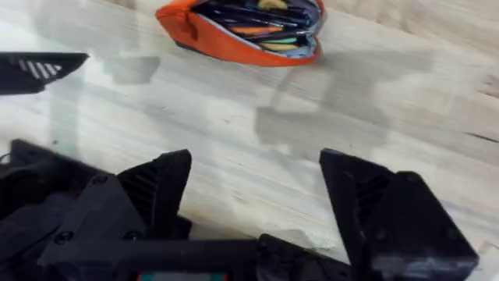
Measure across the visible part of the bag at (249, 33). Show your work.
Physical size ≈ 21.4 cm
Endpoints: (168, 33), (318, 33)
Size in pixels = 318 - 168 = 150 px
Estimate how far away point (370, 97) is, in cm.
42.9
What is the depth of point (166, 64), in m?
0.468
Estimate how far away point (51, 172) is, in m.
0.496
